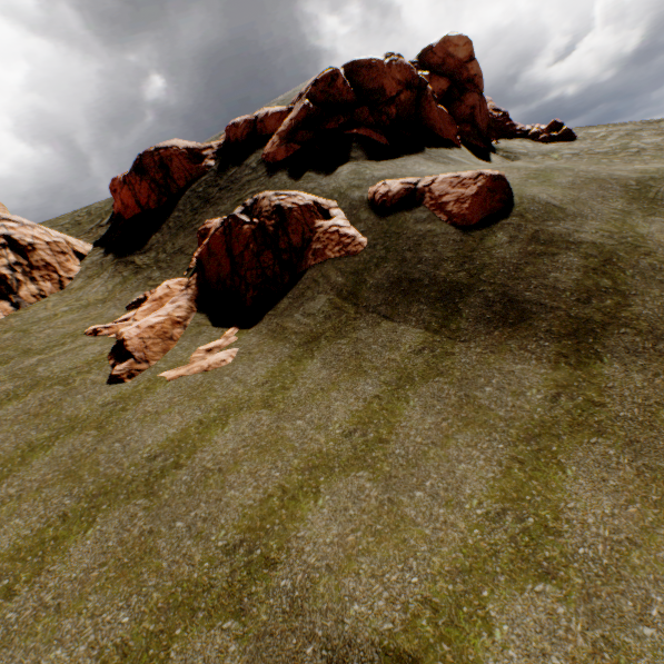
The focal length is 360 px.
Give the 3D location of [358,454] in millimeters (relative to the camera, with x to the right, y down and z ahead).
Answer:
(541, 2463, 7095)

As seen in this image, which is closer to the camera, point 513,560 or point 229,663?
point 229,663

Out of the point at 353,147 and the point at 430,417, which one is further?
the point at 353,147

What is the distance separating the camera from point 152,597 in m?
5.46

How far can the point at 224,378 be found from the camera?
1019cm

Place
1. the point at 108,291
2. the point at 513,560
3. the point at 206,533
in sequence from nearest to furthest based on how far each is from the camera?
1. the point at 513,560
2. the point at 206,533
3. the point at 108,291

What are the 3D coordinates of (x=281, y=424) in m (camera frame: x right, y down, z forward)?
(-1.15, 2.14, 8.20)

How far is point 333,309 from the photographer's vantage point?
11344mm

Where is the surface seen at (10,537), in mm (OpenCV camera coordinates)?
(-6020, 3864, 6731)

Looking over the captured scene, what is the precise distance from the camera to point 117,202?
24518mm

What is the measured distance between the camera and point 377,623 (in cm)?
445

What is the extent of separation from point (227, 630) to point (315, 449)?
3.19m

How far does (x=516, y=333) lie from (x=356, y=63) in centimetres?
1920

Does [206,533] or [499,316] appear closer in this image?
[206,533]

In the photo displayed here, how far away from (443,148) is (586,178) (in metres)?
8.31

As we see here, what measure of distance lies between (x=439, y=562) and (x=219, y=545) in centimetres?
358

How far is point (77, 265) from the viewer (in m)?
21.2

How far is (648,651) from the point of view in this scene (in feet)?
13.0

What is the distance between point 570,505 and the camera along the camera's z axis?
5.53 meters

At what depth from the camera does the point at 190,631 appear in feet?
16.4

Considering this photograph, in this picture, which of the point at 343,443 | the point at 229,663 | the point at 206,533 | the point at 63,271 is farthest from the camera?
the point at 63,271

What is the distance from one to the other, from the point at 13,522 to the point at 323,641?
6.58m

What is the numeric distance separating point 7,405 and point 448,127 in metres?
24.3
